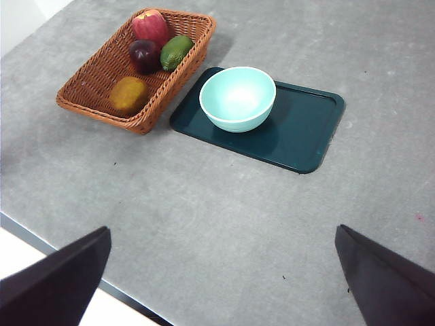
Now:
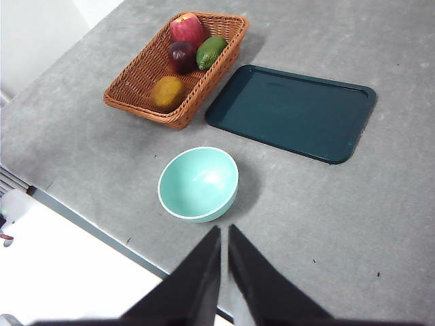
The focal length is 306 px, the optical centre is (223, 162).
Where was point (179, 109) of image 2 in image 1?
[141, 114]
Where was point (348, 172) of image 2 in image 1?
[317, 182]
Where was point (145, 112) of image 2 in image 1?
[103, 116]
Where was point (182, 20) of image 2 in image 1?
[145, 16]
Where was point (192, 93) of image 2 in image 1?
[155, 96]
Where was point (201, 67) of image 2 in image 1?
[165, 68]
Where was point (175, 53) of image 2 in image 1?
[136, 52]
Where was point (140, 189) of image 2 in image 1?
[97, 200]
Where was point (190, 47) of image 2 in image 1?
[154, 46]
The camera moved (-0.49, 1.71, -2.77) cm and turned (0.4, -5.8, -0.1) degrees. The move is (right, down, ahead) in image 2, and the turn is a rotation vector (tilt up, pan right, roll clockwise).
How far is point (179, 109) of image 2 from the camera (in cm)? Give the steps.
Match in image 1: (141, 114)
Lens distortion: small
With the camera's turn undone = (141, 114) rotated by (-0.4, 5.8, 0.1) degrees = (174, 117)
Shift in y = 117 - 109 = 8 px, too small to triangulate
Estimated depth ~ 52.1 cm
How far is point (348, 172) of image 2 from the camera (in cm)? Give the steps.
Match in image 1: (317, 182)
Lens distortion: small
With the camera's turn undone = (317, 182) rotated by (-0.4, 5.8, 0.1) degrees = (352, 185)
Shift in y = 185 - 172 = 13 px
Pixels from centre = 185 - 162 = 23 px
Depth = (focal length * move down - pixels from centre * move ahead) / shift = (306 * 1.71 - 23 * (-2.77)) / 13 = (523.26 - (-63.71)) / 13 = 586.97 / 13 = 45.2 cm
